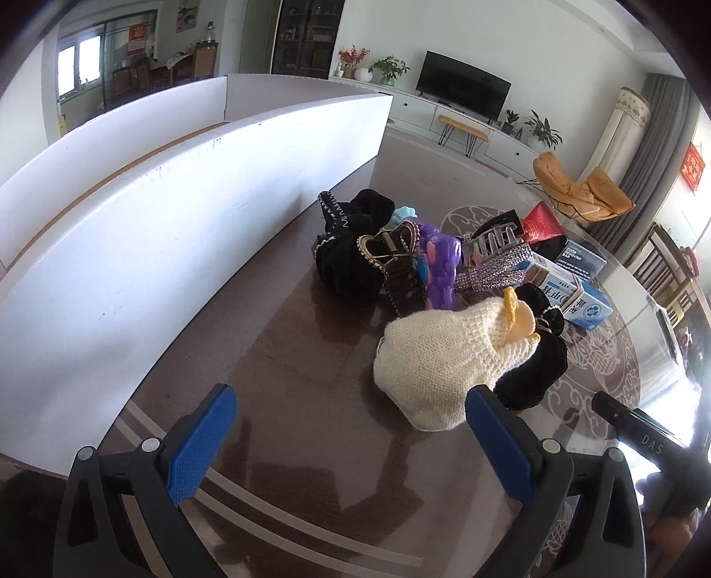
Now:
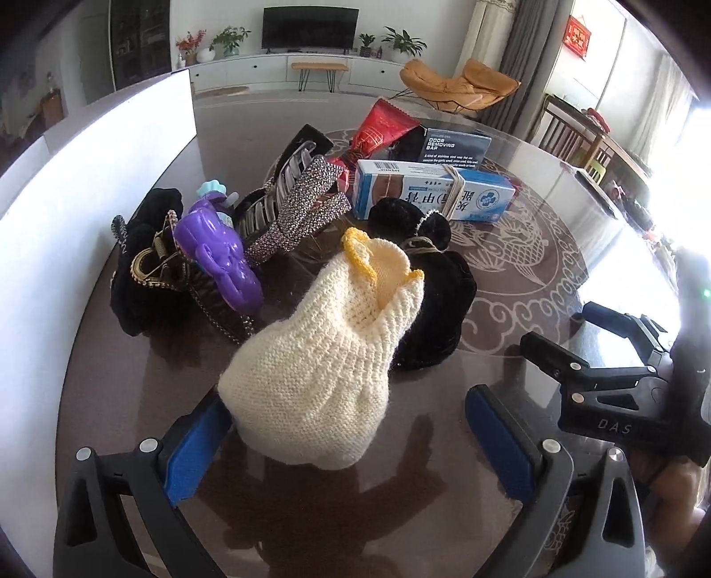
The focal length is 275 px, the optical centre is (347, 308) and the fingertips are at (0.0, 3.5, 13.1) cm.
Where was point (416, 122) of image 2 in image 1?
[565, 231]
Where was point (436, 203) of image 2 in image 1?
[559, 301]
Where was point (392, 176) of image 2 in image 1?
[541, 269]
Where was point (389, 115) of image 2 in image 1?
[546, 218]
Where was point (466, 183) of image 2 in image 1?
[584, 293]
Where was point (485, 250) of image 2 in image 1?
[577, 349]
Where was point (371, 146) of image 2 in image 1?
[529, 238]
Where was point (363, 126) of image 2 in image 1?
[527, 219]
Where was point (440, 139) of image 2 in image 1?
[573, 250]
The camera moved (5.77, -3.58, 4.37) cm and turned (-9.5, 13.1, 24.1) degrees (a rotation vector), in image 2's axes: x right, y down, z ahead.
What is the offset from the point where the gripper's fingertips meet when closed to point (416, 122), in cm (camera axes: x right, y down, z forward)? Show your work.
Same point in image 1: (565, 231)
Lens distortion: too large to triangulate
Depth ≈ 18.4 cm
Right of the camera ≈ 5.7 cm
Down from the camera ≈ -15.4 cm
Offset = (right, down, depth) − fingertips = (5.7, -15.4, 18.4) − (0.0, 3.5, 13.1) = (5.7, -18.9, 5.3) cm
Between the fingers? no
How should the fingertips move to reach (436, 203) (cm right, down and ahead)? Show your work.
Same point in image 1: (559, 301)
Lens distortion: too large to triangulate
Depth ≈ 18.4 cm
Right of the camera ≈ 6.5 cm
Down from the camera ≈ -7.7 cm
Offset = (right, down, depth) − fingertips = (6.5, -7.7, 18.4) − (0.0, 3.5, 13.1) = (6.5, -11.2, 5.3) cm
Between the fingers? no
